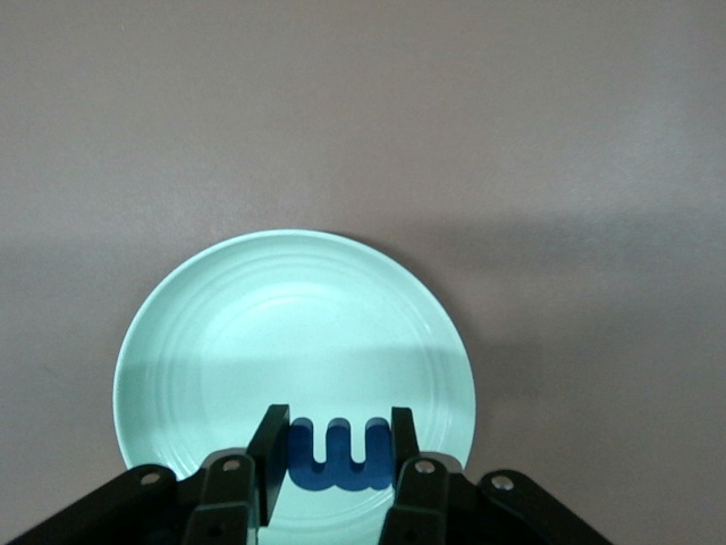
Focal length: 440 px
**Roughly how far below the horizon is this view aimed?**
85 degrees

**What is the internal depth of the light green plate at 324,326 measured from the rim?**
0.8 inches

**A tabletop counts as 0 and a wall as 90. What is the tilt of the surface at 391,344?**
7 degrees

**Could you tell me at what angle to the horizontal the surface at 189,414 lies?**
14 degrees

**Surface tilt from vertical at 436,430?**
52 degrees

